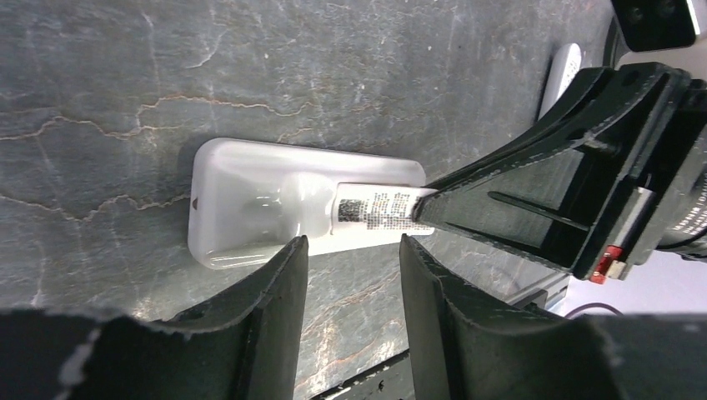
Q: Depth to pixel (50,101), please.
A: 10 centimeters B: 21 centimeters
A: A
Q: How much more remote from the camera is pixel (254,79) than pixel (39,258)?
A: 2 centimeters B: 4 centimeters
A: B
Q: depth of pixel (1,134)
A: 4 centimeters B: 20 centimeters C: 9 centimeters D: 2 centimeters
A: C
